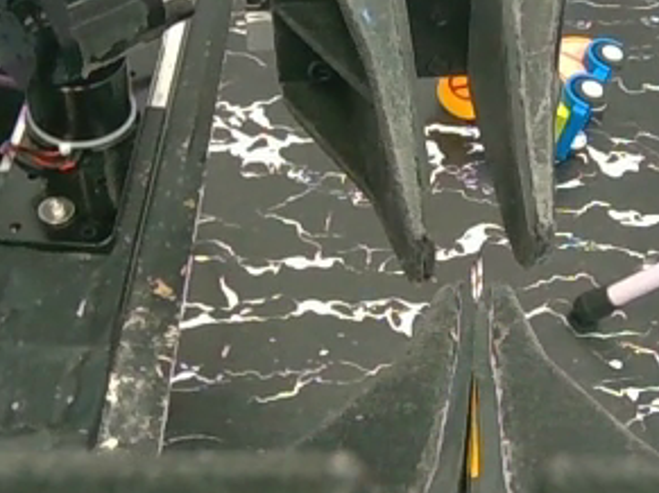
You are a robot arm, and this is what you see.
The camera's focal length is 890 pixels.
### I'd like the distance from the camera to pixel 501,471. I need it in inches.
2.7 inches

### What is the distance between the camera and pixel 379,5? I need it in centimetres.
16.8 centimetres

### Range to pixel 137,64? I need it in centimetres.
64.0 centimetres

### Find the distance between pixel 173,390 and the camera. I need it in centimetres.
50.4 centimetres

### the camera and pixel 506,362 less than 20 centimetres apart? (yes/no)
yes

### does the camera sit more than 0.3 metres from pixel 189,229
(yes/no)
yes

